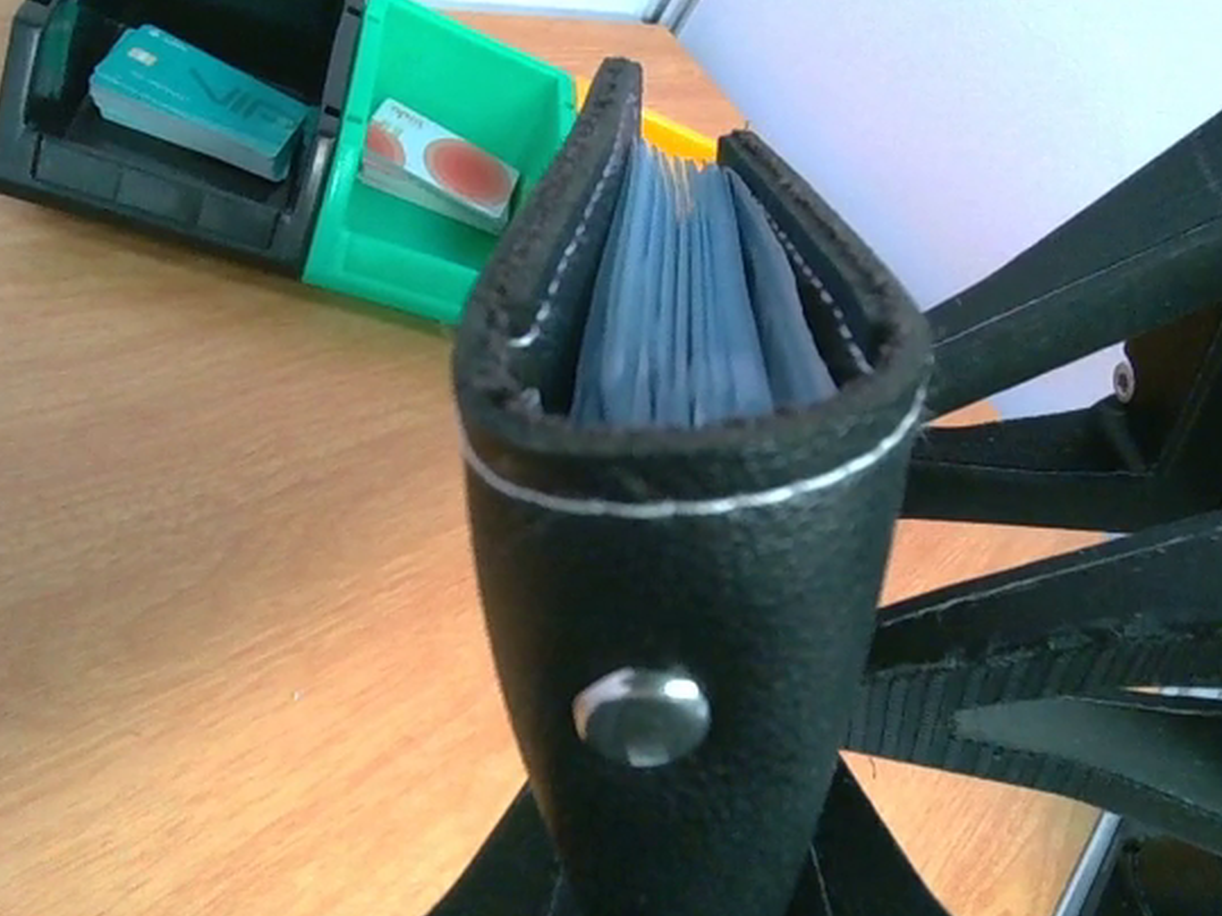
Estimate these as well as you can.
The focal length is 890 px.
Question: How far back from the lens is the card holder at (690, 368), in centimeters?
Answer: 5.3 centimeters

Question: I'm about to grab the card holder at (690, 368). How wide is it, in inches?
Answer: 0.9 inches

